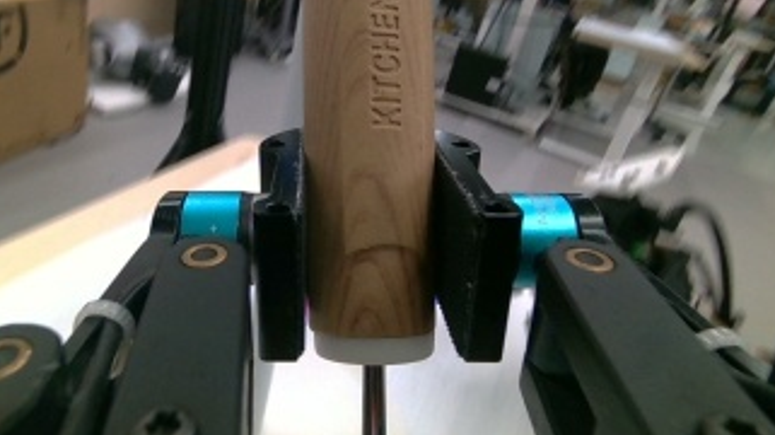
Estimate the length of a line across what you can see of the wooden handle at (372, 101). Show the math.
True size ≈ 2.0 cm
Edge pixels: (305, 101), (430, 101)
Size in pixels = 430 − 305 = 125 px
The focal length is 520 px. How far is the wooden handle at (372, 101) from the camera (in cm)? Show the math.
Depth = focal length × true size / size in pixels = 520 × 2.0 / 125 = 8.3 cm
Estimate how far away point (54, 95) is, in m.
1.793
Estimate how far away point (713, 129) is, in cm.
461.6
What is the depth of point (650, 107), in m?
3.057
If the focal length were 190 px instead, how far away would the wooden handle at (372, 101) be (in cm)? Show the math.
Depth = focal length × true size / size in pixels = 190 × 2.0 / 125 = 3.0 cm
